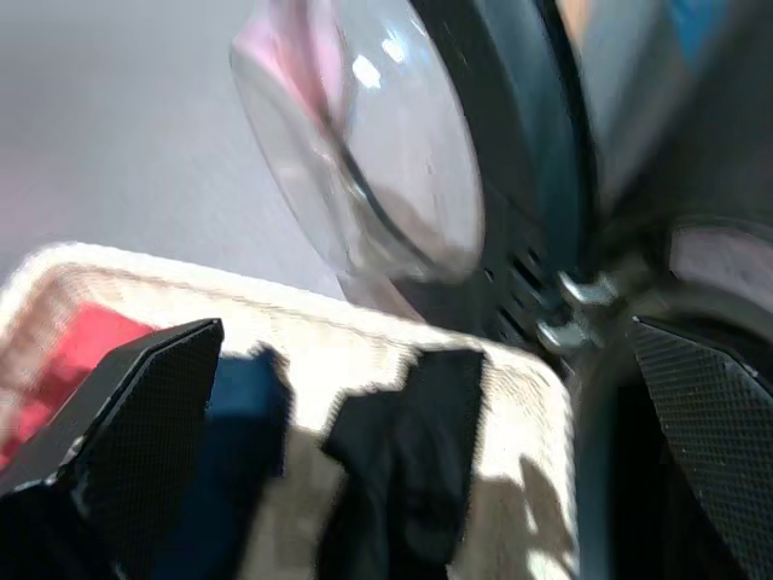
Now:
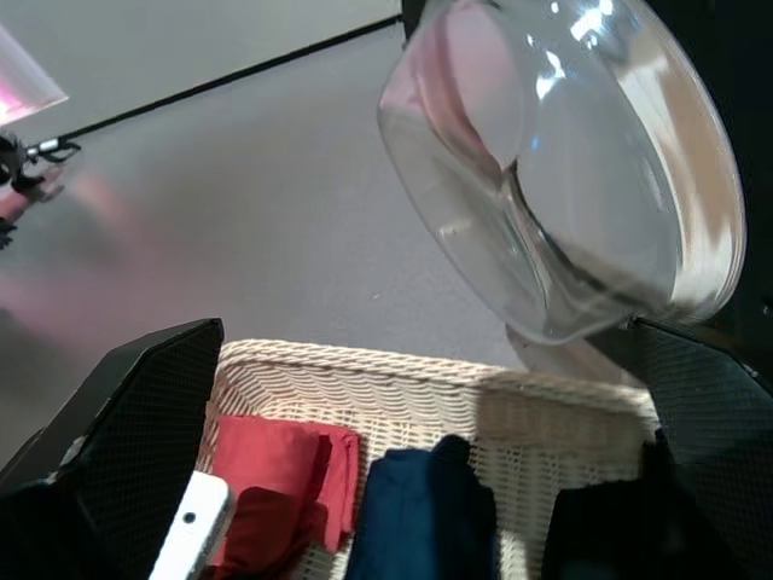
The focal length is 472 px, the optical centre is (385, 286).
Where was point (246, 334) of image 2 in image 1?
[70, 238]
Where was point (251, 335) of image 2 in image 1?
[76, 240]
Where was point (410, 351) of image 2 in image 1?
[246, 276]
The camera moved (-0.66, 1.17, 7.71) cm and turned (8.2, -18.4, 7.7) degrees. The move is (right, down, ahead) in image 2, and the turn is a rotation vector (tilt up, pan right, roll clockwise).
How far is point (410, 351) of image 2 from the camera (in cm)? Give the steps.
In image 1: (246, 276)
Lens distortion: small
With the camera's turn undone = (246, 276) rotated by (-8.2, 18.4, -7.7) degrees = (405, 351)
Disparity in x = 405 - 410 = -5 px, too small to triangulate
Depth ≈ 83.7 cm
